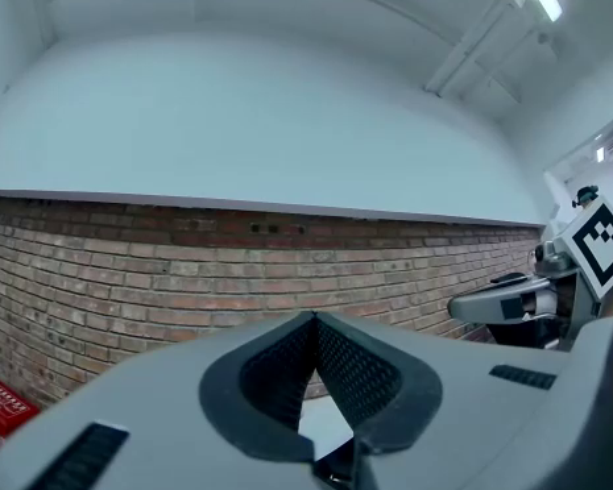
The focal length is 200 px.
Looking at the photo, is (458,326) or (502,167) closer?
(458,326)

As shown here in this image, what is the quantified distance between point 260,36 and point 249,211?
57.13 inches

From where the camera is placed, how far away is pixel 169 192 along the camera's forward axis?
63.5cm

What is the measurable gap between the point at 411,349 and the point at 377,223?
98.9cm

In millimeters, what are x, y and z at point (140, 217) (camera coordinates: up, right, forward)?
(90, -709, 714)

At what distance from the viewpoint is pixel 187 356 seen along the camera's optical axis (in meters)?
0.069

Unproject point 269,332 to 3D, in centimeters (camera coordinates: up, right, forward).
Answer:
(-4.2, -1.7, 9.2)

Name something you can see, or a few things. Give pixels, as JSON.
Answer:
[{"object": "brick wall", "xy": [99, 272]}]

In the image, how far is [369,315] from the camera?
2.800 feet

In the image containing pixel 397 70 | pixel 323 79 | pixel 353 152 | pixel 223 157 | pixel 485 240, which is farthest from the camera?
pixel 397 70

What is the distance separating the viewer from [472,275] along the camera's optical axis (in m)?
1.082

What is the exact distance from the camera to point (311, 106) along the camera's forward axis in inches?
36.15

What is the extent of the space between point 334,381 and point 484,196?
176.1cm

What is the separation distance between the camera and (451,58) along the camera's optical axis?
1.069 m

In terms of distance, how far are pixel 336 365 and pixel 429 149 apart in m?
1.473

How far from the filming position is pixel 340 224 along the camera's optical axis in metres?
0.936

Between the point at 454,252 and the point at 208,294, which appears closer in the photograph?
the point at 208,294

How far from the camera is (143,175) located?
0.619 m
